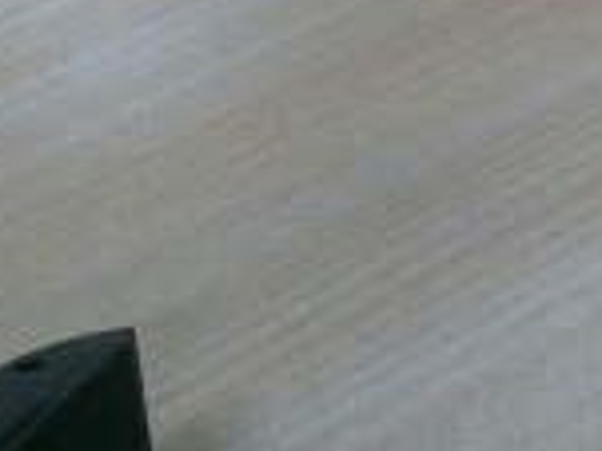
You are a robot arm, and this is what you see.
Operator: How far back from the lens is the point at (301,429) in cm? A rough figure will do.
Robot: 11 centimetres.
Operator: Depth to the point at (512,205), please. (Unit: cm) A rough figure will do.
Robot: 12 centimetres.
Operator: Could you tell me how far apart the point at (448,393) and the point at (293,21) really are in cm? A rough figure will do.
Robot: 7 centimetres.
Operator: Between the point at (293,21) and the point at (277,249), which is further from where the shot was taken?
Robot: The point at (293,21).
